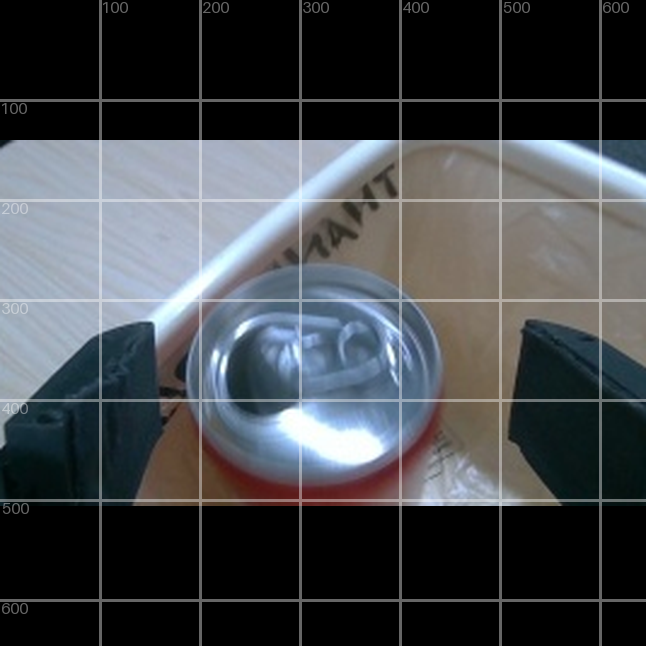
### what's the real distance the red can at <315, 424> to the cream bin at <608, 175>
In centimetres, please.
10.8 cm

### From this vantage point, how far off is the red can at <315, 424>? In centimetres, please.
I'd say 10.7 cm.

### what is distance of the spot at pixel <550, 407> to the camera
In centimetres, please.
Approximately 8.8 cm.

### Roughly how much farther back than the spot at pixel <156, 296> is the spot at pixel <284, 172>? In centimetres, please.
About 6.0 cm further away.

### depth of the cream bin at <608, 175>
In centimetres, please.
Depth: 14.7 cm.

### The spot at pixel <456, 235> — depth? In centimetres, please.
19.1 cm, roughly.

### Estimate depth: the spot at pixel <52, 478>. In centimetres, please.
Its depth is about 6.3 cm.

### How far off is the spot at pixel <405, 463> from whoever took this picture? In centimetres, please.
10.8 cm from the camera.

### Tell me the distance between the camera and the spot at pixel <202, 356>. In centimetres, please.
Looks like 11.8 cm.

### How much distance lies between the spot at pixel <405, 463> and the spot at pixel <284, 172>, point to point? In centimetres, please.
Roughly 30.7 cm.

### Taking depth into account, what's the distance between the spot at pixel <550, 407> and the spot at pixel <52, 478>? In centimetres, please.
It comes to 7.5 cm.

